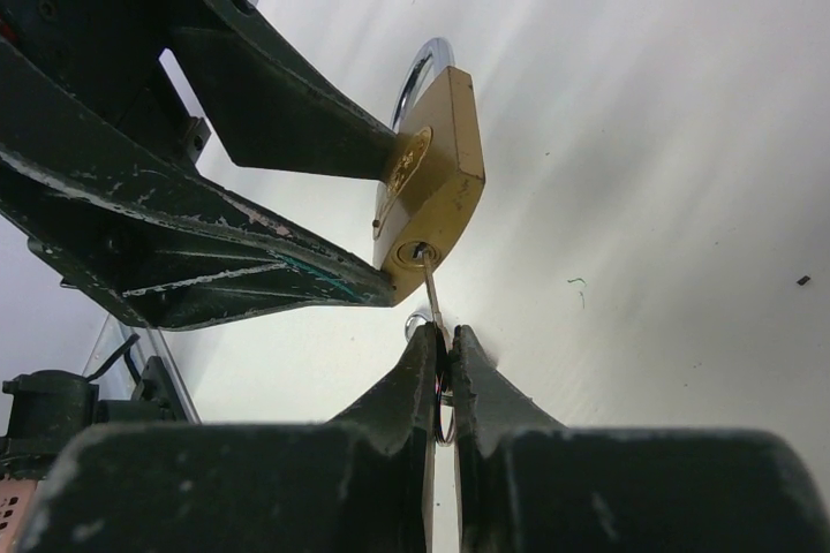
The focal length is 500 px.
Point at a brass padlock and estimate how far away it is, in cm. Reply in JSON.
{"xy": [430, 187], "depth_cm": 13.9}
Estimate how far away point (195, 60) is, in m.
0.160
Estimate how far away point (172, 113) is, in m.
0.179
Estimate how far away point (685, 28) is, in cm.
25.6
